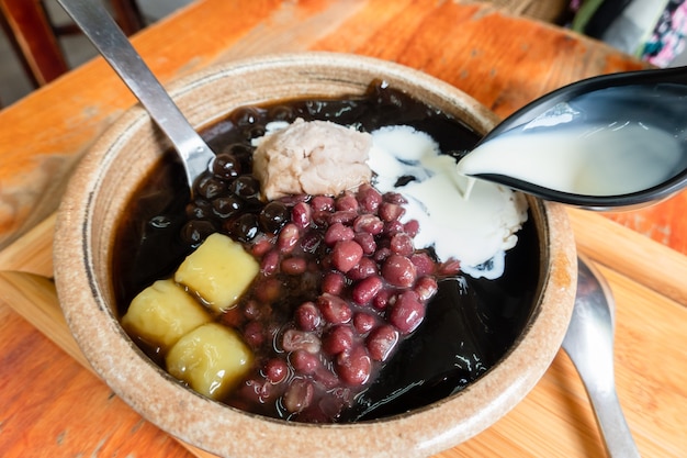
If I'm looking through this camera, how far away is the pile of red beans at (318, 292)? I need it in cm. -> 22.5 cm.
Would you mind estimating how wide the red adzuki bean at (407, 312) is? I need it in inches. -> Something like 0.4 in.
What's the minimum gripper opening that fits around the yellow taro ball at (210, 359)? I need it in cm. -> My estimate is 2.4 cm.
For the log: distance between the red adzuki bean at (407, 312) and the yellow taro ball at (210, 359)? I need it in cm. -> 5.8 cm
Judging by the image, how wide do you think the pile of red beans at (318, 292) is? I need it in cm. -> Just about 6.7 cm.
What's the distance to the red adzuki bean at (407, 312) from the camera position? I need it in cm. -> 21.6 cm, roughly.
